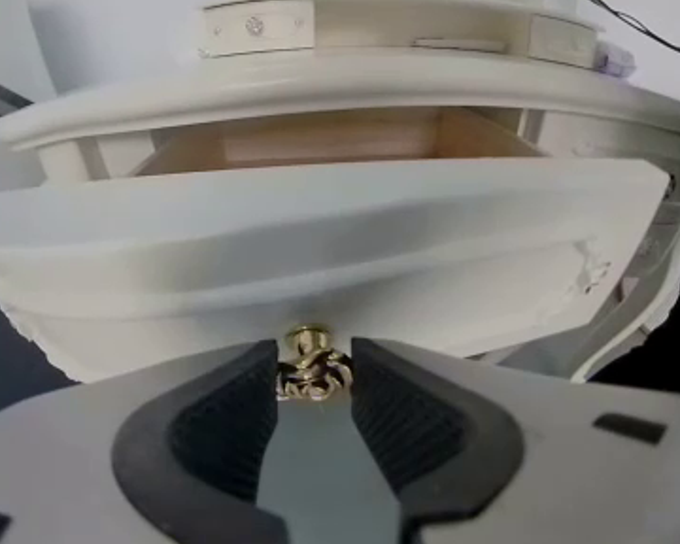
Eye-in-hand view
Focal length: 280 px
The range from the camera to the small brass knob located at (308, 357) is 4.6 inches.
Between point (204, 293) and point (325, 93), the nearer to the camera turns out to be point (204, 293).
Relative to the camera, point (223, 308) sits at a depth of 4.3 inches.
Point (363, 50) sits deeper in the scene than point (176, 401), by 12.2 inches.
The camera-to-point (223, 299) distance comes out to 4.3 inches.
